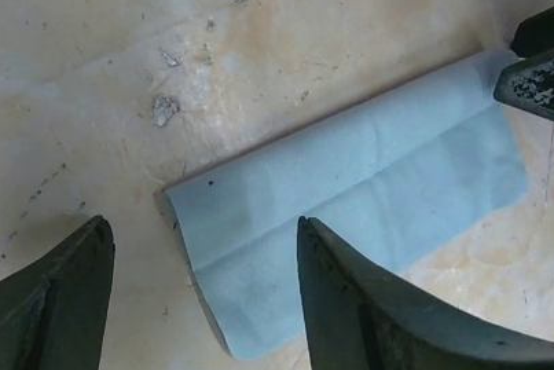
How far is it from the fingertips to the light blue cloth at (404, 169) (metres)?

0.084 metres

